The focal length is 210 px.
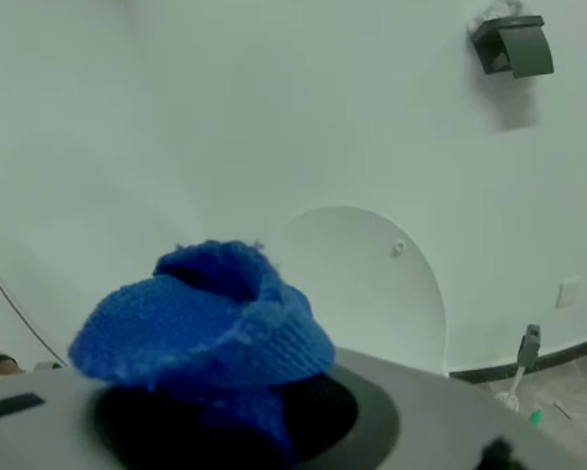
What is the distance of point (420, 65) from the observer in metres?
0.410

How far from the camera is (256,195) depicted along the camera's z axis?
0.688m

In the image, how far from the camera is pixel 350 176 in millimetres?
568

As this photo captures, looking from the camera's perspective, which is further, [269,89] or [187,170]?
[187,170]

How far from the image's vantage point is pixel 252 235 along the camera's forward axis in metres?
0.749

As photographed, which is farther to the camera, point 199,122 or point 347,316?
point 199,122

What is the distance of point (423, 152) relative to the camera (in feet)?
1.589

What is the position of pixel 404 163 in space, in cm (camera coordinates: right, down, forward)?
(27.9, -17.2, 51.0)

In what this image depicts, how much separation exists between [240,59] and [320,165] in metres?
0.417

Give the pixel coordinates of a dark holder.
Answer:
(512, 45)

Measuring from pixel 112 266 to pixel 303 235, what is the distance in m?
0.570

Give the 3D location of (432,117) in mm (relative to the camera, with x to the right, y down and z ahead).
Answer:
(337, -268, 449)

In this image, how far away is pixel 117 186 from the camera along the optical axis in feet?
1.735

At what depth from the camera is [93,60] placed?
414mm

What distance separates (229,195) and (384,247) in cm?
55.9

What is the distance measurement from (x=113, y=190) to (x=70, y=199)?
138mm

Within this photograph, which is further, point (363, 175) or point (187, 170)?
point (187, 170)

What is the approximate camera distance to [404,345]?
343 millimetres
